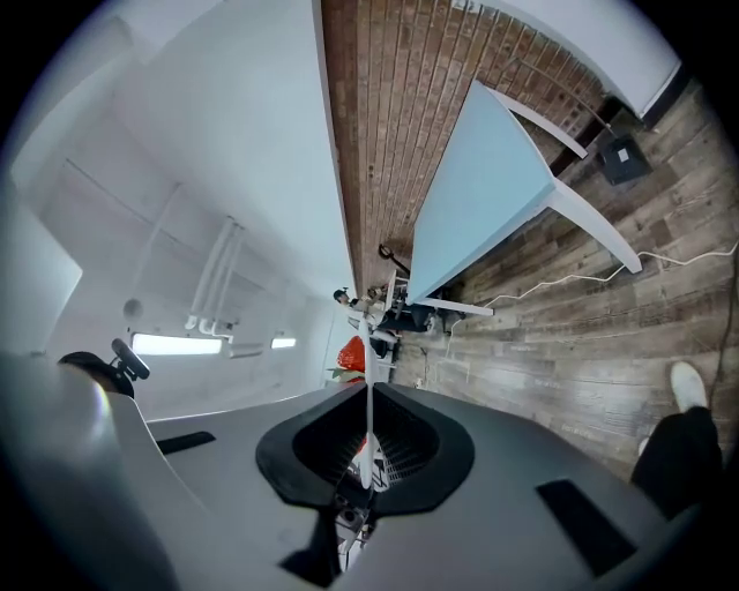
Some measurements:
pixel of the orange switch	Not visible
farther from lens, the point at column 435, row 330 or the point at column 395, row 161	point at column 435, row 330
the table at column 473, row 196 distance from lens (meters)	0.5
